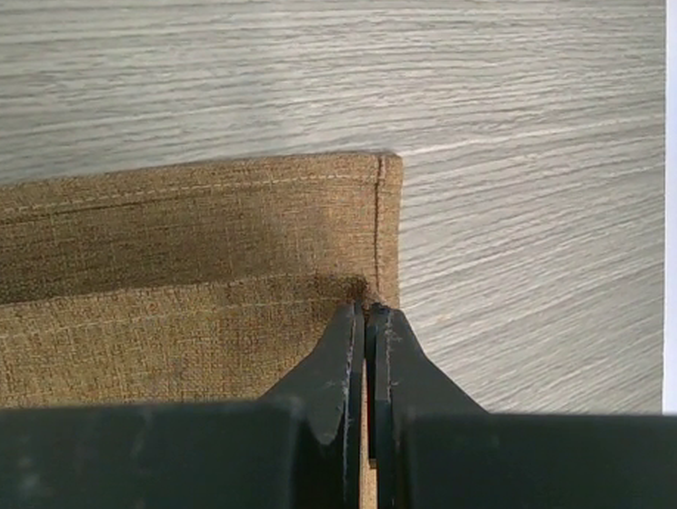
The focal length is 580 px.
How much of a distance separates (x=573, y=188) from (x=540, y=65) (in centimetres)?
5.7

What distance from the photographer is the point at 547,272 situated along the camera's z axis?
0.841 feet

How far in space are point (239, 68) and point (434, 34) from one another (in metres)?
0.08

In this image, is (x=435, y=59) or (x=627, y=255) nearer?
(x=435, y=59)

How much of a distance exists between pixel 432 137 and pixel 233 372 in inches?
4.44

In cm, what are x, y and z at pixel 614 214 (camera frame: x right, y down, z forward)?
(13.5, -1.9, 27.1)

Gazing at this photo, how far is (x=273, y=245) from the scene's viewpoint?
174 millimetres

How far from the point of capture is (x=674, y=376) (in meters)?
0.35

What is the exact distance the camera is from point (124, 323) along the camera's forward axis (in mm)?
156

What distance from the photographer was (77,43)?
0.16 m

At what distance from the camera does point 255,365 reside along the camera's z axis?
0.17 m

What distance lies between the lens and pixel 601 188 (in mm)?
264

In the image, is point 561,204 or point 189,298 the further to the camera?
point 561,204

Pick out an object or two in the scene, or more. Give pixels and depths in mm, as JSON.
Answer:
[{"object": "folded napkin", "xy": [132, 235], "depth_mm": 159}, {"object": "table", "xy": [279, 14], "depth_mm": 184}]

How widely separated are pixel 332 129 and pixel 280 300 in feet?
0.21

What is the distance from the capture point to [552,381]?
27.1 cm

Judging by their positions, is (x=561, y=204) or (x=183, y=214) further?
(x=561, y=204)

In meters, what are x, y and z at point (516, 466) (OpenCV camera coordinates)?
(0.010, 0.012, 0.032)
